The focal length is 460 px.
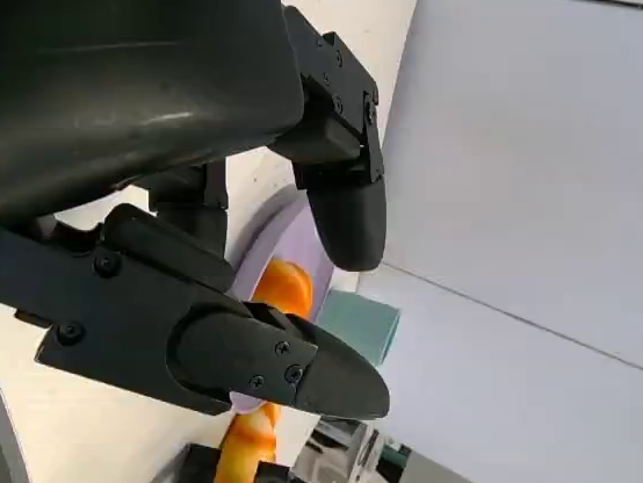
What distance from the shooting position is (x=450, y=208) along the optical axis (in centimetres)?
63.2

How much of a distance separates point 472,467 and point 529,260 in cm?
42.7

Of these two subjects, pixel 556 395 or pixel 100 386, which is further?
pixel 556 395

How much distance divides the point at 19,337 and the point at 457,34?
541 mm

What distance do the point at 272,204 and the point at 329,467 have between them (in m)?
2.435

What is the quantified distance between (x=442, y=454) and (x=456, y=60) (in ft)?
2.208

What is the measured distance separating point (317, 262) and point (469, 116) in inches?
10.86

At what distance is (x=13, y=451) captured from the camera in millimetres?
203

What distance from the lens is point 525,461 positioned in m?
0.740

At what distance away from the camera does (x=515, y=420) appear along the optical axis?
0.717m

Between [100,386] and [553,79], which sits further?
[553,79]

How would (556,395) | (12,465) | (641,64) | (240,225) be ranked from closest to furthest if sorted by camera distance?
(12,465) < (240,225) < (641,64) < (556,395)

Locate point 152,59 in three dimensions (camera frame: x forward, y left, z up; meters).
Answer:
(0.061, 0.023, 0.025)

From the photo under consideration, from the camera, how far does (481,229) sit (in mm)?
621

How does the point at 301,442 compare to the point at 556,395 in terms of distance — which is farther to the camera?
the point at 301,442

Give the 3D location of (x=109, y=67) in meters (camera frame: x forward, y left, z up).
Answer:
(0.058, 0.027, 0.023)

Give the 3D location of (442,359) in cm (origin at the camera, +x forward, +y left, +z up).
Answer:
(74.3, -19.6, -19.1)

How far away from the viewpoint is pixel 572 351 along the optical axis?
620 mm

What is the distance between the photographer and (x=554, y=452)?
704 millimetres

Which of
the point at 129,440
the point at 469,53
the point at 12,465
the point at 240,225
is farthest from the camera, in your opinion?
the point at 469,53

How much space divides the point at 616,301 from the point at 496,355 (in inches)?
7.35

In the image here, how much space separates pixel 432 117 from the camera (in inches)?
23.51

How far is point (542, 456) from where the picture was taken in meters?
0.718
